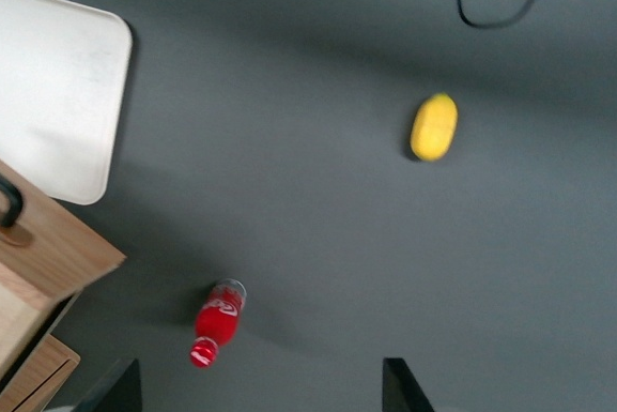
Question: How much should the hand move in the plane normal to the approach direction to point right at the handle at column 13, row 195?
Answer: It's 8.5 inches left and 2.1 inches up.

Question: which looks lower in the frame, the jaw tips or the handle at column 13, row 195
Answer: The jaw tips are lower in the frame.

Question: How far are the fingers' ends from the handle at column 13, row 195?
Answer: Estimated at 11.5 inches.

